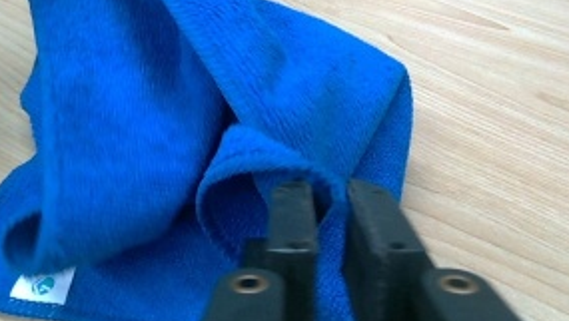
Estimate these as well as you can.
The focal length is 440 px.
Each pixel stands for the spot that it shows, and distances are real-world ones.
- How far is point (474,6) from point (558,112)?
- around 10.7 cm
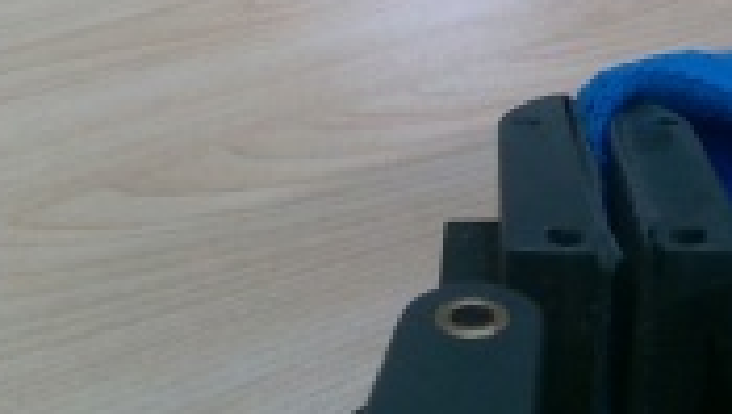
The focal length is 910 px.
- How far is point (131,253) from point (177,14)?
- around 8.3 cm
